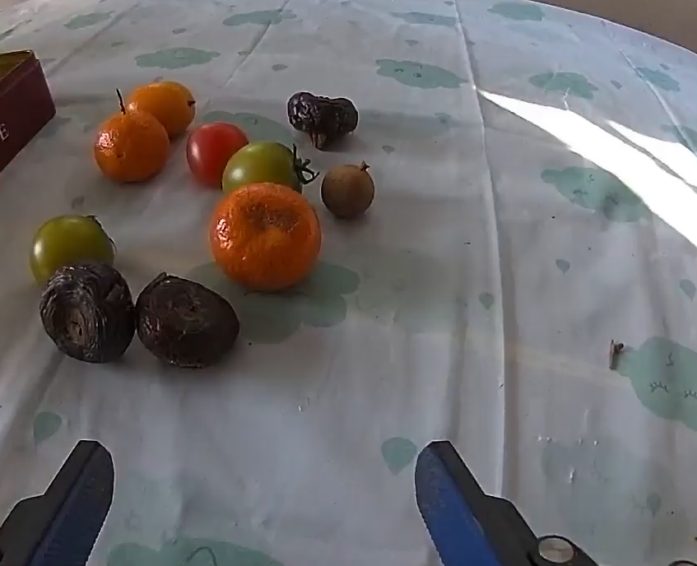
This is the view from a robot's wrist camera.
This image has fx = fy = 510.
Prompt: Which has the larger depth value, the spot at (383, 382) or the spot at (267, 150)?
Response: the spot at (267, 150)

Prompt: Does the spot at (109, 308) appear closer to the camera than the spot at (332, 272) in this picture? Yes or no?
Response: yes

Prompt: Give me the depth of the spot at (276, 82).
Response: 12.7 inches

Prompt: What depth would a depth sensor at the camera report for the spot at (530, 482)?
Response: 6.1 inches

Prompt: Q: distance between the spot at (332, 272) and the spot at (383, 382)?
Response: 2.2 inches

